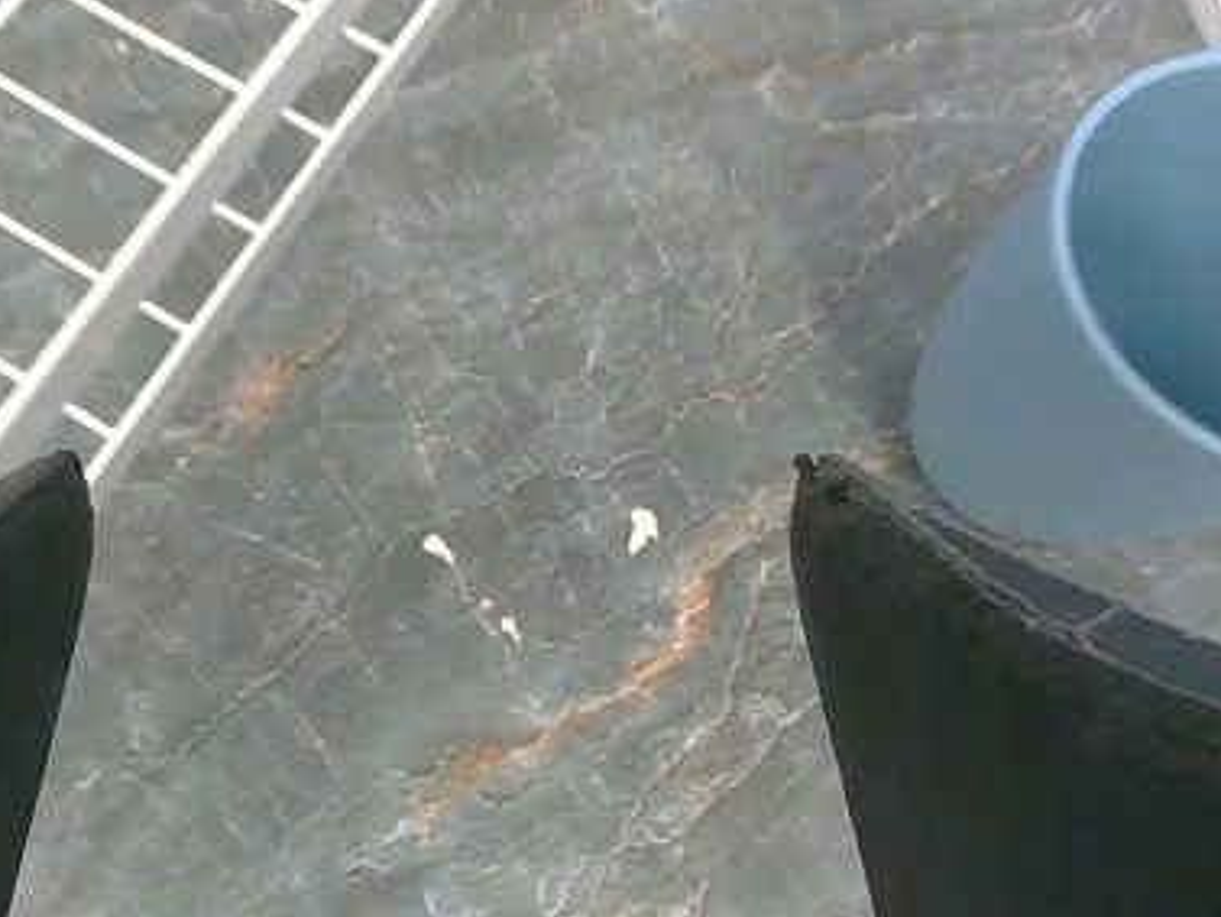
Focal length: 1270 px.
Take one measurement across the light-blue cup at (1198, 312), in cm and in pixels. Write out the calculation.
Real span ≈ 8.3 cm
Endpoints: (1198, 56), (1198, 529)
Span in the image = 529 - 56 = 473 px
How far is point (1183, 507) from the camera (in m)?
0.221
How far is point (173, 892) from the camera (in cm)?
26.6
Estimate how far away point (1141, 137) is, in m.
0.234
